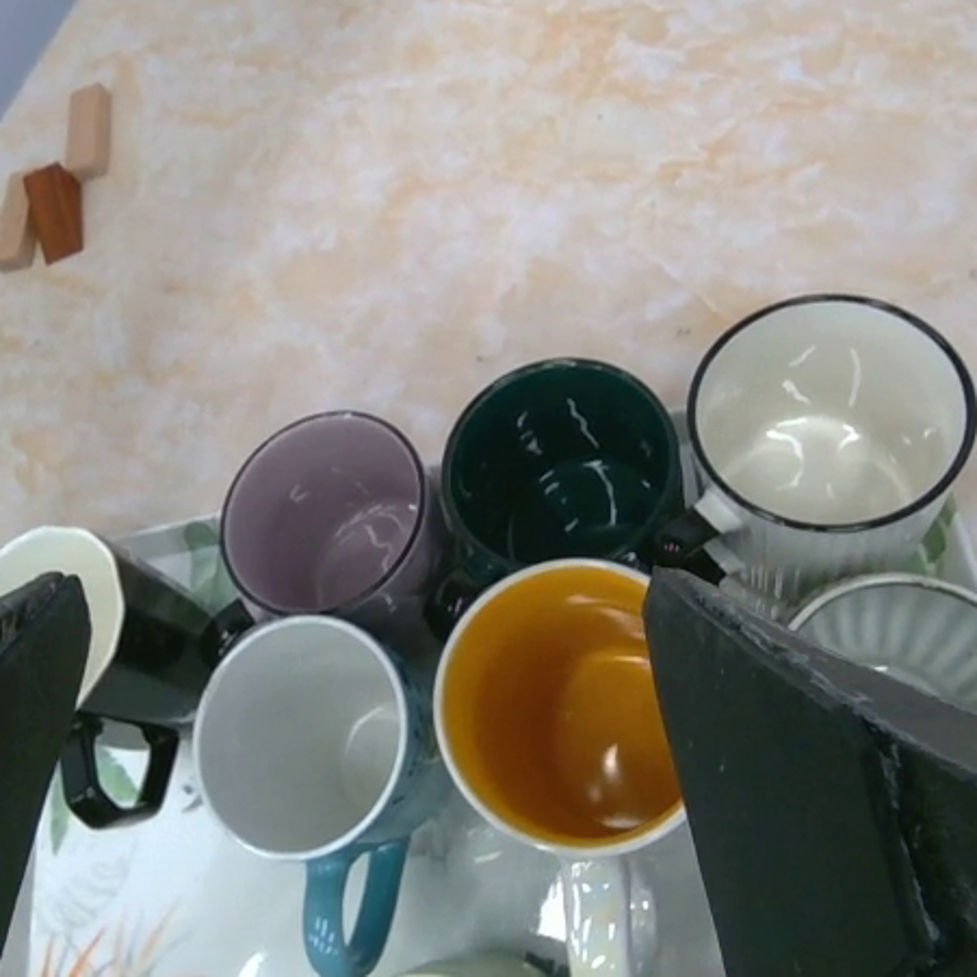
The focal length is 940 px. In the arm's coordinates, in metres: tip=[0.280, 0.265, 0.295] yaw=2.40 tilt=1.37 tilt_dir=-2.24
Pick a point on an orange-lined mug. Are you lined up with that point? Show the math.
Orange-lined mug: at (562, 700)
Spot straight below the gripper: (572, 776)
Gap right in the picture ≈ -0.002 m
Gap up in the picture ≈ 0.025 m
Picture right, in the arm's axes = (cos(yaw), sin(yaw)) = (cos(2.40), sin(2.40)) = (-0.737, 0.675)
Picture up, in the arm's axes = (-sin(yaw), cos(yaw)) = (-0.675, -0.737)
Move = gap right × picture right + gap up × picture up = -0.002 × (-0.737, 0.675) + 0.025 × (-0.675, -0.737) = (-0.015, -0.020) m
Goal = tip + move = (0.280, 0.265) + (-0.015, -0.020) = (0.265, 0.245) m
Length of the move = √((-0.015)² + (-0.020)²) = 0.025 m
Lined up (within 0.02 m)? 0.025 ≥ 0.02, so no
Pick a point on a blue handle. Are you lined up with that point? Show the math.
Blue handle: at (326, 923)
Spot straight below the gripper: (572, 776)
Gap right in the picture ≈ -0.087 m
Gap up in the picture ≈ -0.041 m
Picture right, in the arm's axes = (cos(yaw), sin(yaw)) = (cos(2.40), sin(2.40)) = (-0.737, 0.675)
Picture up, in the arm's axes = (-sin(yaw), cos(yaw)) = (-0.675, -0.737)
Move = gap right × picture right + gap up × picture up = -0.087 × (-0.737, 0.675) + (-0.041) × (-0.675, -0.737) = (0.092, -0.029) m
Goal = tip + move = (0.280, 0.265) + (0.092, -0.029) = (0.372, 0.236) m
Length of the move = √(0.092² + (-0.029)²) = 0.096 m
Lined up (within 0.02 m)? 0.096 ≥ 0.02, so no
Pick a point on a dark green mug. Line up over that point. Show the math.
Dark green mug: at (562, 464)
Spot straight below the gripper: (572, 776)
Gap right in the picture ≈ -0.004 m
Gap up in the picture ≈ 0.145 m
Picture right, in the arm's axes = (cos(yaw), sin(yaw)) = (cos(2.40), sin(2.40)) = (-0.737, 0.675)
Picture up, in the arm's axes = (-sin(yaw), cos(yaw)) = (-0.675, -0.737)
Move = gap right × picture right + gap up × picture up = -0.004 × (-0.737, 0.675) + 0.145 × (-0.675, -0.737) = (-0.095, -0.110) m
Goal = tip + move = (0.280, 0.265) + (-0.095, -0.110) = (0.185, 0.155) m
Length of the move = √((-0.095)² + (-0.110)²) = 0.145 m
Lined up before the move (within 0.02 m)? 0.145 ≥ 0.02, so no
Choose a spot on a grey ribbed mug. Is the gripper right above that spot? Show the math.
Grey ribbed mug: at (928, 663)
Spot straight below the gripper: (572, 776)
Gap right in the picture ≈ 0.118 m
Gap up in the picture ≈ 0.038 m
Picture right, in the arm's axes = (cos(yaw), sin(yaw)) = (cos(2.40), sin(2.40)) = (-0.737, 0.675)
Picture up, in the arm's axes = (-sin(yaw), cos(yaw)) = (-0.675, -0.737)
Move = gap right × picture right + gap up × picture up = 0.118 × (-0.737, 0.675) + 0.038 × (-0.675, -0.737) = (-0.113, 0.052) m
Goal = tip + move = (0.280, 0.265) + (-0.113, 0.052) = (0.167, 0.317) m
Length of the move = √((-0.113)² + 0.052²) = 0.124 m
Lined up (within 0.02 m)? 0.124 ≥ 0.02, so no
